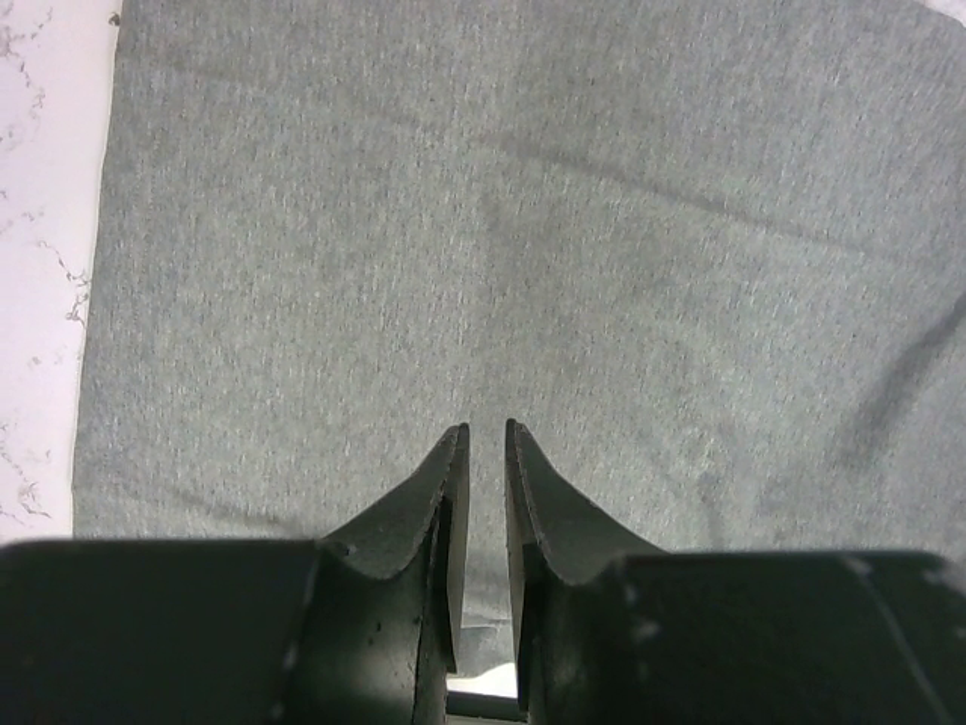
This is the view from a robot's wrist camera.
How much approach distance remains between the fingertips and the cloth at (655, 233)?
15.5 centimetres.
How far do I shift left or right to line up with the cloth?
Right: 8.3 centimetres.
